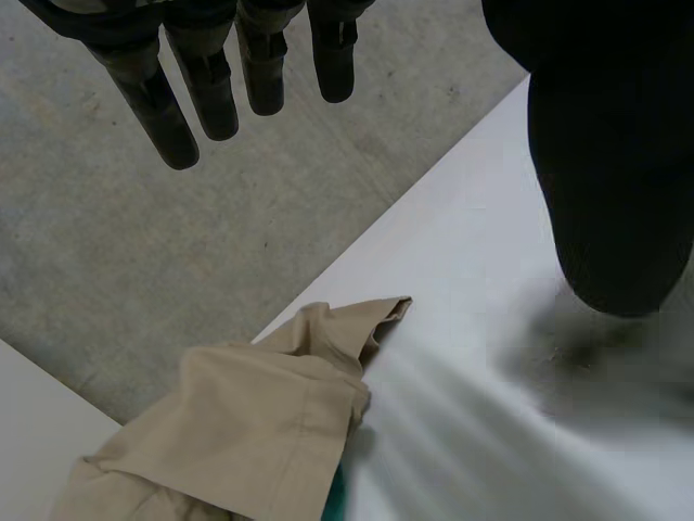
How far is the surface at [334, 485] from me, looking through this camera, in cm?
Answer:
about 31.4 cm
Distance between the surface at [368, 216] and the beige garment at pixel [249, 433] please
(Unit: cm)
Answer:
about 50.1 cm
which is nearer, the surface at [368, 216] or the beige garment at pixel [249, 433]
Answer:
the beige garment at pixel [249, 433]
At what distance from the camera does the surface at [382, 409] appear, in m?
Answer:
about 0.345 m
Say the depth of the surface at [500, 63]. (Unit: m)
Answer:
about 0.768 m
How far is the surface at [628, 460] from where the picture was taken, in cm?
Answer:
about 20.6 cm
